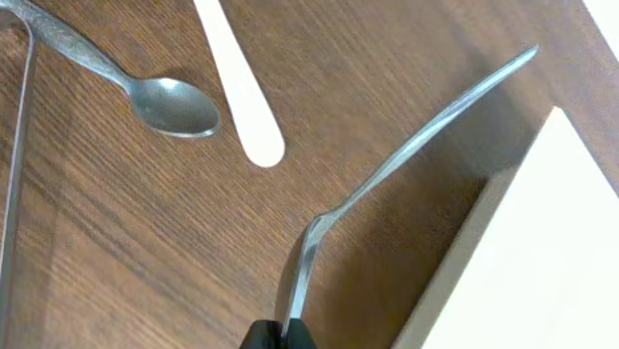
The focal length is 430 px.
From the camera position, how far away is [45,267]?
17.5cm

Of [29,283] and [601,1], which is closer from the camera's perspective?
[29,283]

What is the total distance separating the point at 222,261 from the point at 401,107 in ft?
0.498

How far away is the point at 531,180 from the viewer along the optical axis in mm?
268

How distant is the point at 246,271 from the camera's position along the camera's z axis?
0.726 feet

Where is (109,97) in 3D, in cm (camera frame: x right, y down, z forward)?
(-9.3, -3.6, 19.6)

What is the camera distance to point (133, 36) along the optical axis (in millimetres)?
204

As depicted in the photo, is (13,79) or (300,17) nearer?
(13,79)

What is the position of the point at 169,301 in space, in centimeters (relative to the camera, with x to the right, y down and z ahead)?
(-6.7, 6.1, 20.0)

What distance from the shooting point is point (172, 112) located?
8.20 inches

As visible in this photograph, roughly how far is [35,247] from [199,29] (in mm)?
129

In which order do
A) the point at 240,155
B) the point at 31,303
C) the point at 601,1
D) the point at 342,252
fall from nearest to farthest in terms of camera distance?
1. the point at 31,303
2. the point at 240,155
3. the point at 342,252
4. the point at 601,1

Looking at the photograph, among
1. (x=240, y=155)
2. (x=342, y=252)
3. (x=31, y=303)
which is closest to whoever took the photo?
(x=31, y=303)

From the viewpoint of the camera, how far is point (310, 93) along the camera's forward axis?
251 mm

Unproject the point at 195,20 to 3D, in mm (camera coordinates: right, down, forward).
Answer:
(-59, -79, 221)

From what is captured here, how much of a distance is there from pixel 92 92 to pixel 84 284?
3.40 inches

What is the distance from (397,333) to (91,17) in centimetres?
24.1

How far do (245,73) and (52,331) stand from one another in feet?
0.497

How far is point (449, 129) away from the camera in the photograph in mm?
305

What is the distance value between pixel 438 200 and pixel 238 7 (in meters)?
0.175

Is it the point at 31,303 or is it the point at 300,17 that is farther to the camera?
the point at 300,17

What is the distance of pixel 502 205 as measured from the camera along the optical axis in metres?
0.252

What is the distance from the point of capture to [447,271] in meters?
0.263
